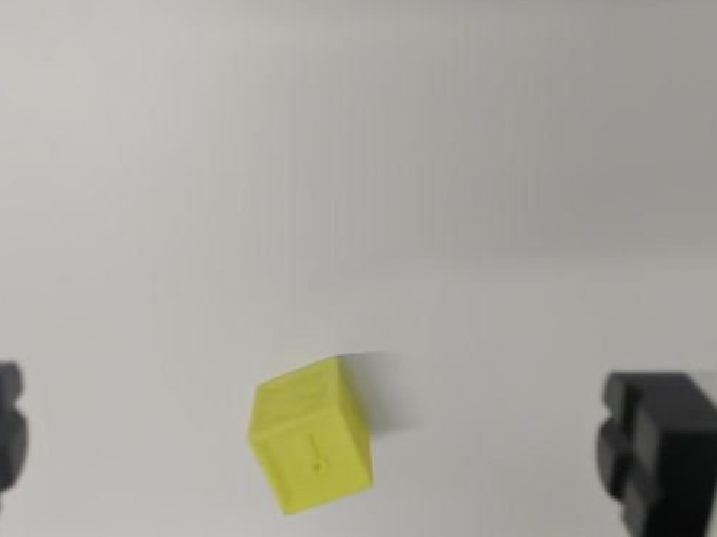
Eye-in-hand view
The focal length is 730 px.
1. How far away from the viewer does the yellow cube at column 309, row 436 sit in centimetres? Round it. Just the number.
40
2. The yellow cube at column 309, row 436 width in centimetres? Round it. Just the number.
7
